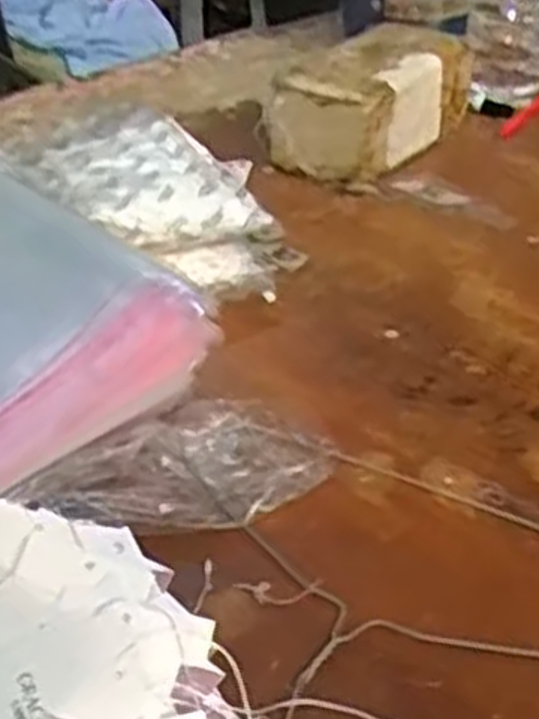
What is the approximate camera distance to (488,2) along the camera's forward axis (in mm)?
1065

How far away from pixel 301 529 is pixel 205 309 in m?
0.14

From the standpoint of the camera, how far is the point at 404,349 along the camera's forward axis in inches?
28.91

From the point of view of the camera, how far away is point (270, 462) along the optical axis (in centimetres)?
61.9

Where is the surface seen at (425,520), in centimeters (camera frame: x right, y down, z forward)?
(8.7, 8.9, 58.2)

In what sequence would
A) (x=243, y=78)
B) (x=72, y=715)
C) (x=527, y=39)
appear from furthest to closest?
(x=243, y=78) → (x=527, y=39) → (x=72, y=715)

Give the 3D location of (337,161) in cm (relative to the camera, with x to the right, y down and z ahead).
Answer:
(5.8, -16.5, 93.6)

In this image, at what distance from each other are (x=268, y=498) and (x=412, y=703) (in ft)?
0.50

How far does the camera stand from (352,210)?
0.90 m

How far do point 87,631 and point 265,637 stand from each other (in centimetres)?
9.8

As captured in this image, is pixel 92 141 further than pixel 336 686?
Yes

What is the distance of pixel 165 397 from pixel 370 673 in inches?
8.17

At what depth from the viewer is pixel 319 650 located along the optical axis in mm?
500

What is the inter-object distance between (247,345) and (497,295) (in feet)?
0.64

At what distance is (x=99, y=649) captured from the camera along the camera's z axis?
43.7 cm

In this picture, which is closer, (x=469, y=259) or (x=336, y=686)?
(x=336, y=686)

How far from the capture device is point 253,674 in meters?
0.48

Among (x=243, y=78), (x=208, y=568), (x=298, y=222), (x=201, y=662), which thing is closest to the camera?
(x=201, y=662)

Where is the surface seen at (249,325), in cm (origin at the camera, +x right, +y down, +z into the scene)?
(-1.4, -2.2, 75.8)

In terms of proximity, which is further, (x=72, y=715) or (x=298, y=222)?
(x=298, y=222)

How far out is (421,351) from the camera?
0.73 meters

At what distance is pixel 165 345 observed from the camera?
607 mm

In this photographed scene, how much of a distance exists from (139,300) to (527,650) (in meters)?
0.28
